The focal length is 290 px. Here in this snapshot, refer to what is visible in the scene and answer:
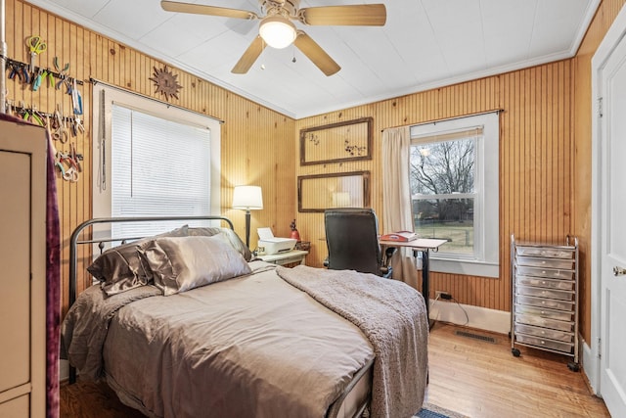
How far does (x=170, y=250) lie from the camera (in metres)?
2.05

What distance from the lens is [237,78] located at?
127 inches

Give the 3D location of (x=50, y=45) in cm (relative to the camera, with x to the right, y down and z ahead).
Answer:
(-187, -116, 210)

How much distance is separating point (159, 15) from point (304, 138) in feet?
8.11

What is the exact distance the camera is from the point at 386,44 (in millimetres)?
2562

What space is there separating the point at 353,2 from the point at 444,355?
9.49 ft

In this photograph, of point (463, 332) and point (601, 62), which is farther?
point (463, 332)

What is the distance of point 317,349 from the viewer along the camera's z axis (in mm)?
1097

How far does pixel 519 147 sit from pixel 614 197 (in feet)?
4.25

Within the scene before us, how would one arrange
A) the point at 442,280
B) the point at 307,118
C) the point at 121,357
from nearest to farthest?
the point at 121,357
the point at 442,280
the point at 307,118

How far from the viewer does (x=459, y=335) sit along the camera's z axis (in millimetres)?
2941

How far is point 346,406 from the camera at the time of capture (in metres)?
1.06

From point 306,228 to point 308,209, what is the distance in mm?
291

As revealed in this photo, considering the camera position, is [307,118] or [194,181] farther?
[307,118]

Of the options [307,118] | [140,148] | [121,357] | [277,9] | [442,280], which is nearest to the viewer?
[121,357]

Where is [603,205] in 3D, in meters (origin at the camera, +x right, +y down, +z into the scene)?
(1.90, -0.03, 1.92)

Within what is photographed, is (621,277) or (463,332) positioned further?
(463,332)

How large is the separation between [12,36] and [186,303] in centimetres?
209

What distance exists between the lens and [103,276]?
1.95 m

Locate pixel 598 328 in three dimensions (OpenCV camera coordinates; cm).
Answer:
(194, 81, 200)

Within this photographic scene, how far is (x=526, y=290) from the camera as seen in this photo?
2533 millimetres

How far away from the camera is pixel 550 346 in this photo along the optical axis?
95.1 inches

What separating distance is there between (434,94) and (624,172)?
2.08 meters
